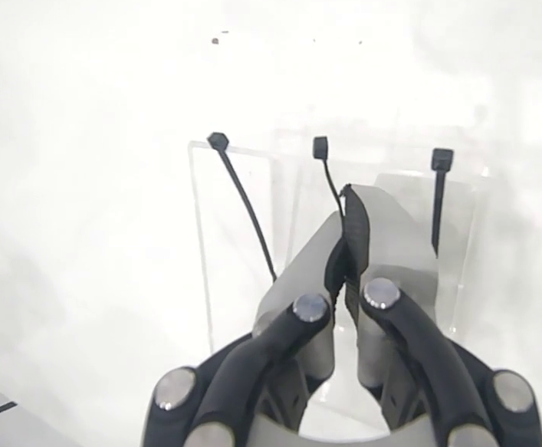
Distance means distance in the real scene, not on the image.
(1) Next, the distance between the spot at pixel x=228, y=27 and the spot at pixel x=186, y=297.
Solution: 142 millimetres
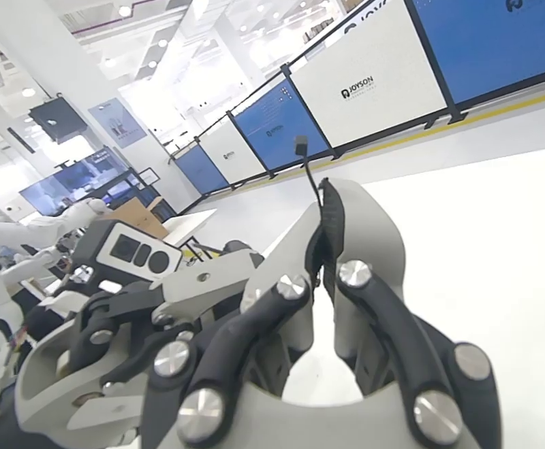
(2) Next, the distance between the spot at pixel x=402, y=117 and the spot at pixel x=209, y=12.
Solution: 4659 millimetres
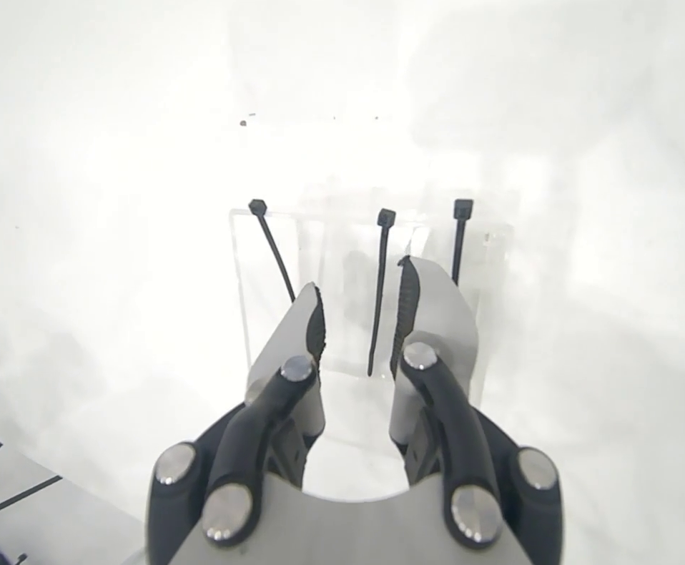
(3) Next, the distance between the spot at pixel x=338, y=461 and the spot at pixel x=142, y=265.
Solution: 166 millimetres
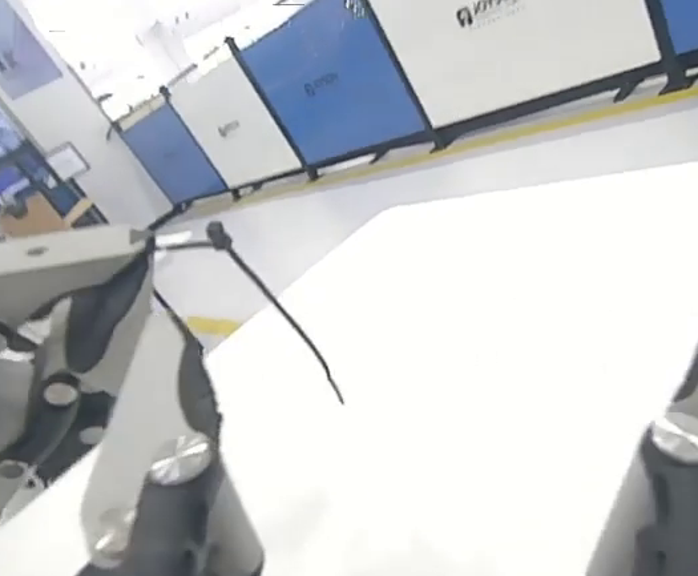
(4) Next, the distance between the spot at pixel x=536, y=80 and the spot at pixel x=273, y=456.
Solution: 2677 millimetres
